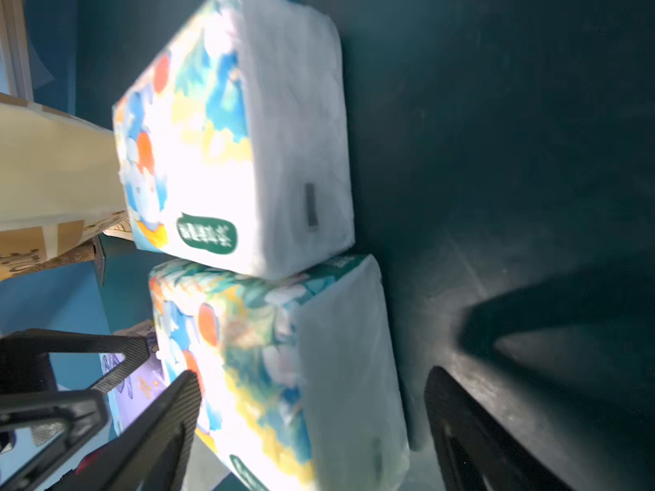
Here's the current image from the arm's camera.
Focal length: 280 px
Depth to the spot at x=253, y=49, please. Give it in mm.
80 mm.
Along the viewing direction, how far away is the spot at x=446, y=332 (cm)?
11.1 cm.
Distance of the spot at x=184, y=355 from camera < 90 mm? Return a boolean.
False
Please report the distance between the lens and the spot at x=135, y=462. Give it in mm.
62 mm.
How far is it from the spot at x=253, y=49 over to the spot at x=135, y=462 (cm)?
10.7 cm.
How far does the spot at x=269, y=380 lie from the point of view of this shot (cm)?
9.0 cm.
